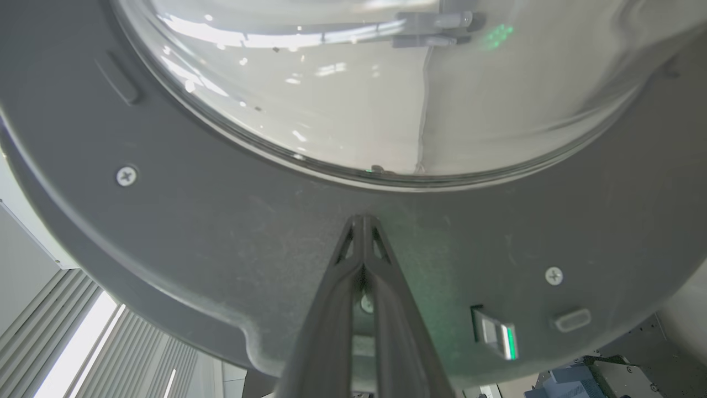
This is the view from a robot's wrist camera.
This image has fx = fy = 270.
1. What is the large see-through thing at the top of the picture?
A clear, shiny dome
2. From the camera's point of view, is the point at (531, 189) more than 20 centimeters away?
nope
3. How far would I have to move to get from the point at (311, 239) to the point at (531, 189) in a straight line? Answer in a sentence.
They're about 11.6 centimeters apart.
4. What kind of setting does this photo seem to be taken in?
It is an indoor space with bright strip lighting overhead.
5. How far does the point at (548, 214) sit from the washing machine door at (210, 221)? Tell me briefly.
Looks like 16.5 centimeters.
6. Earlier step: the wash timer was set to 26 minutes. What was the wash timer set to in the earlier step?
26 minutes
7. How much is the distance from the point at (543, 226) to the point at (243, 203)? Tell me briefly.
Estimated: 14.8 centimeters.
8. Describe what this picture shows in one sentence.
A gripper's dark fingers point at a grey ring-shaped panel with screws and a metal latch, set around a bulging clear dome that reflects the lights.
